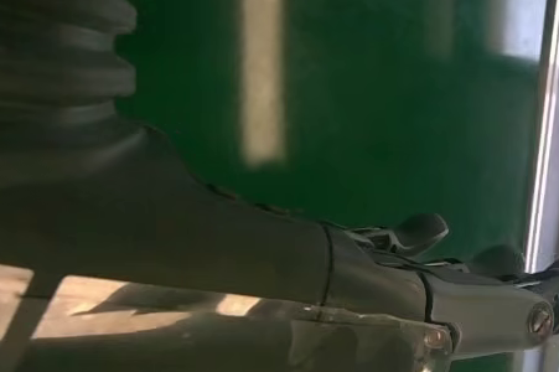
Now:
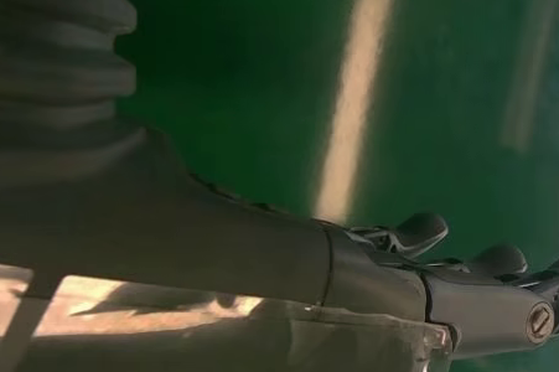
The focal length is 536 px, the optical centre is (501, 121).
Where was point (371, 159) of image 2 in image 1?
[295, 80]
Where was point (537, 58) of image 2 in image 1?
out of view
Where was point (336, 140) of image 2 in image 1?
[257, 66]
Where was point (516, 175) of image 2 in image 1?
[440, 78]
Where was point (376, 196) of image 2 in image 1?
[307, 116]
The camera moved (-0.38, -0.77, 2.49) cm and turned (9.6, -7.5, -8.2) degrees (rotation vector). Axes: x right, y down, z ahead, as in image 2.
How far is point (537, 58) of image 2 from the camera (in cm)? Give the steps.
Match in image 1: out of view, so can't triangulate
Depth by eye ≈ 49.1 cm
